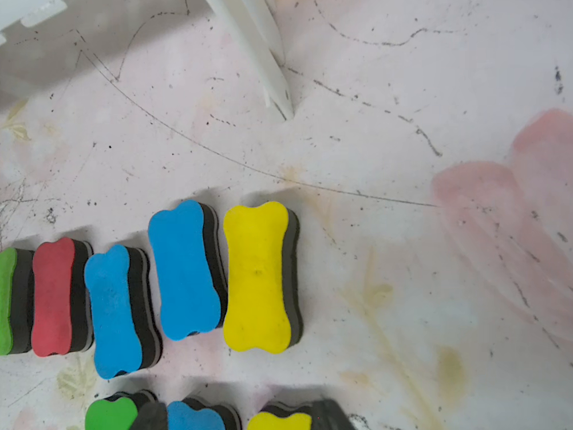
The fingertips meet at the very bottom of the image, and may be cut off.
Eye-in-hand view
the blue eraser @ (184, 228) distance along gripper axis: 132 millimetres
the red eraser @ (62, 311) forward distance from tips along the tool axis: 132 millimetres
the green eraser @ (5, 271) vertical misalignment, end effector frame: down 79 millimetres
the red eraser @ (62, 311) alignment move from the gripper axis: left 114 millimetres, down 84 millimetres
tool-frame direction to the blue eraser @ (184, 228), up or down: down
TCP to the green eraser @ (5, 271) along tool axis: 166 millimetres
